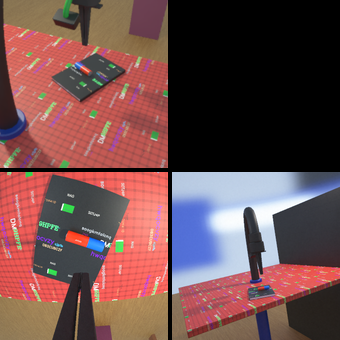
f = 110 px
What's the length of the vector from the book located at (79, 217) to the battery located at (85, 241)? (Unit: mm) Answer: approx 41 mm
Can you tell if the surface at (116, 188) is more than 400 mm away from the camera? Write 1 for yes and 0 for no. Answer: 0
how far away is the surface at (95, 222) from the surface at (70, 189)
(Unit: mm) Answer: Close to 70 mm.
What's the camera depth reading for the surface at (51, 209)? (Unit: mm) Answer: Maybe 179 mm.
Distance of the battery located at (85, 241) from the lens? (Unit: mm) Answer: About 184 mm from the camera.
